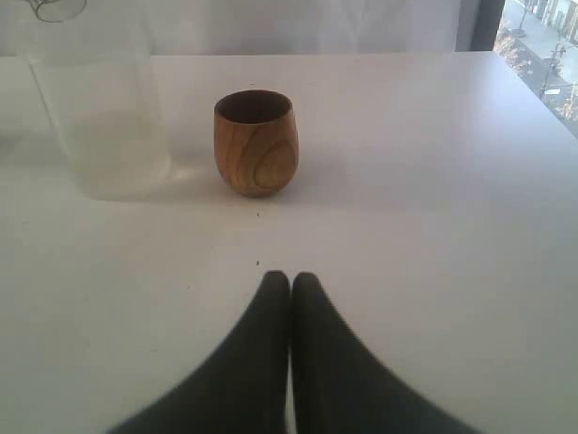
Pick the farther one: pixel (302, 199) or pixel (334, 361). pixel (302, 199)
In this picture, how far from the camera is pixel (387, 346), in millimetres? A rough figure will do. Digits only. 325
From the camera, how far is pixel (67, 249), in millimetres? A rough figure will do. Digits only. 406
Looking at this photo, is pixel (28, 313) or pixel (237, 139) farther from where the picture was taken? pixel (237, 139)
What's the range from the camera to pixel (12, 76), in millimetres? A rough figure will do. Digits only. 715
How far would I have to move to get from pixel (302, 199) to pixel (237, 139) in a straight line, in millimetres? A rough figure will do. Digits only. 92
